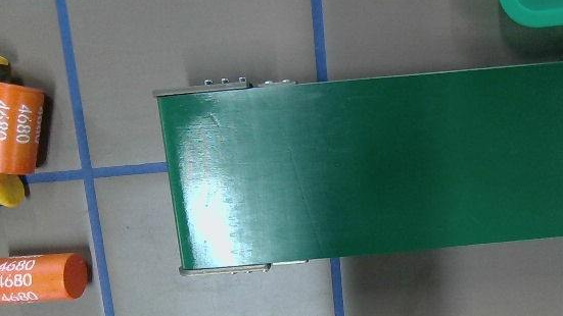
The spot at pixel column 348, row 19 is 0.0cm above the tabletop.
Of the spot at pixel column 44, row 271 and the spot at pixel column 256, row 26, the spot at pixel column 44, row 271 is higher.
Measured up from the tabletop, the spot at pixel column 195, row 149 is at 7.3cm.
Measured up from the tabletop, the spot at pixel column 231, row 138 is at 7.3cm.
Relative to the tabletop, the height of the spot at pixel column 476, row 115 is 7.3cm.
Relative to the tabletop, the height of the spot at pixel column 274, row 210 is 7.4cm.
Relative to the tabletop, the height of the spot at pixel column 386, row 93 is 7.3cm.
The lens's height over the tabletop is 47.5cm.
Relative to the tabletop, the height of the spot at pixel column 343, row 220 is 7.4cm.
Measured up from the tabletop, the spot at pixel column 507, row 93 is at 7.3cm.
